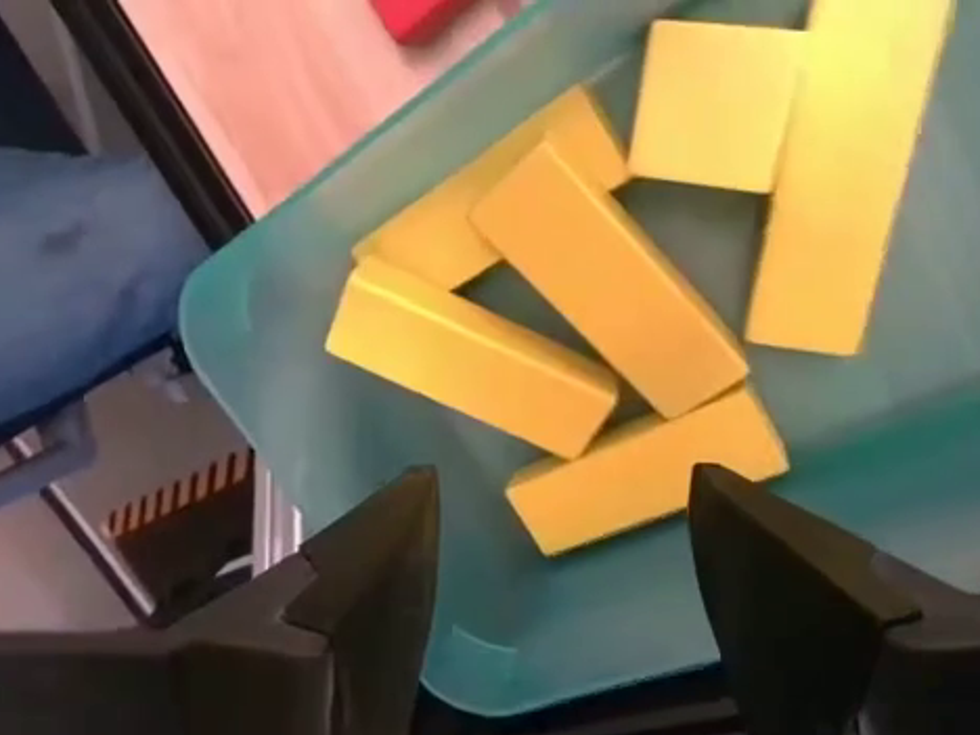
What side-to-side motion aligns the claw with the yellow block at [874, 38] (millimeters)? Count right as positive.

63

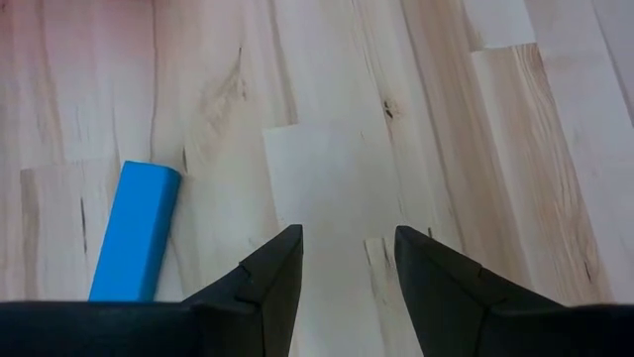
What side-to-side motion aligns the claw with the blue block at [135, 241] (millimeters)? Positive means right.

-99

